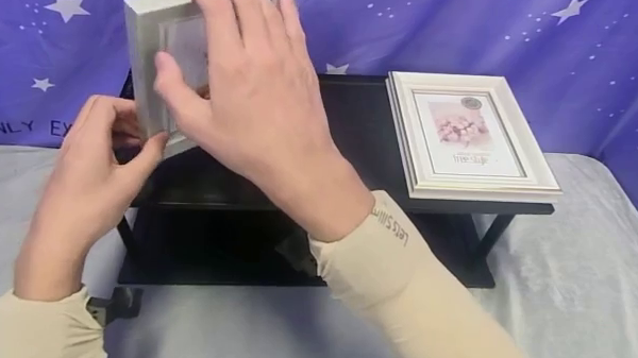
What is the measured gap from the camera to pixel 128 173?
41.2cm

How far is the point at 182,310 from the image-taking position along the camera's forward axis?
0.605 metres

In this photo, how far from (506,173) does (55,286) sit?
1.398 ft

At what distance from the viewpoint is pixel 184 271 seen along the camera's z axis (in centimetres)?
64.6

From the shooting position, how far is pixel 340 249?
13.29 inches

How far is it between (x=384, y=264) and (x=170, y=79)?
0.200 meters

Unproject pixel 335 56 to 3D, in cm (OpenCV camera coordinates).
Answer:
(2.1, -17.3, 61.3)

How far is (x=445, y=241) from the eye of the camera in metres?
0.684

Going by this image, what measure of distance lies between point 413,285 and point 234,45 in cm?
21.6

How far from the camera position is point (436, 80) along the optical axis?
0.605 m

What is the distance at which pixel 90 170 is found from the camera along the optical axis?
38.5 centimetres

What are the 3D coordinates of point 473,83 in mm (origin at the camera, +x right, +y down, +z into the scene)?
(193, -132, 611)

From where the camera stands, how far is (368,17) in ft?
1.843

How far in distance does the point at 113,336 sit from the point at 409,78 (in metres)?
0.476

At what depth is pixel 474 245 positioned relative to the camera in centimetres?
68.8

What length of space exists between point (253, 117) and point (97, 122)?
6.17 inches

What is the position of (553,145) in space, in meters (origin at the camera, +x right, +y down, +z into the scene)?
(0.383, -0.062, 0.819)

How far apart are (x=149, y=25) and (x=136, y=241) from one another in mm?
403
